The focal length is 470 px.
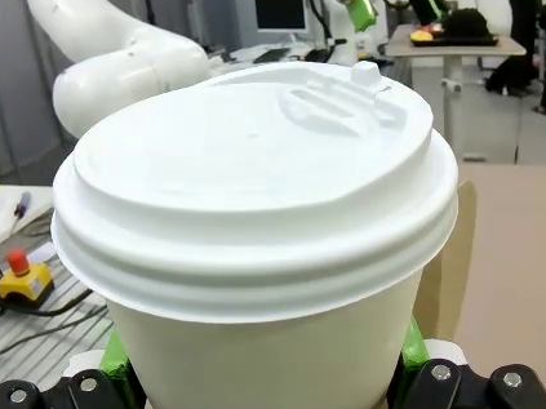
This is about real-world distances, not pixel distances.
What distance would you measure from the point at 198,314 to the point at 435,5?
44.7 centimetres

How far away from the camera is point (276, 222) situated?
2.69 inches

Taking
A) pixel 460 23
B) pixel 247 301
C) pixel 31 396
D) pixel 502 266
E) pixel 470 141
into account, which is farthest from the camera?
pixel 470 141

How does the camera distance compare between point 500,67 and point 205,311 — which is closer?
point 205,311

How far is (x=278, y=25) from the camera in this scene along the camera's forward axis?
9.678 ft

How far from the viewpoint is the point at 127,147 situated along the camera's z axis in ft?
0.289

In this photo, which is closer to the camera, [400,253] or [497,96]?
[400,253]

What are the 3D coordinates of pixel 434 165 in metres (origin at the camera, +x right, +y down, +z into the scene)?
(0.031, -0.007, 0.086)

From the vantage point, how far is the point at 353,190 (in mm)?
70

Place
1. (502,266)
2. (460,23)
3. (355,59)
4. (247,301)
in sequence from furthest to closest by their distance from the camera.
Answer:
1. (355,59)
2. (460,23)
3. (502,266)
4. (247,301)

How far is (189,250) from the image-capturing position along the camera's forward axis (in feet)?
0.228

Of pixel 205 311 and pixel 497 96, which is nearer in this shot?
pixel 205 311

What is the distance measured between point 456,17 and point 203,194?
203.6 cm

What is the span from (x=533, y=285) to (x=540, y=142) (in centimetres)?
312.2

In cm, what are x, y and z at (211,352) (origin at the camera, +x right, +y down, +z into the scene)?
(-1.1, 2.6, 8.0)

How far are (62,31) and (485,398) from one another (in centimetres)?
74.1

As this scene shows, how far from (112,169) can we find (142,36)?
640 millimetres

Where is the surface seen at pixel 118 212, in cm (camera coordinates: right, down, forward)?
(-2.5, 0.1, 7.4)

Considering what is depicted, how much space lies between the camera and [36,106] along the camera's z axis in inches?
143.78

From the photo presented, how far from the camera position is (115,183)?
0.250 feet

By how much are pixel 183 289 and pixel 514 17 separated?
190.23 inches

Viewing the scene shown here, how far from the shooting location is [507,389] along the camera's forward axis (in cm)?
9.0

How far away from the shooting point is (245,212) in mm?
68
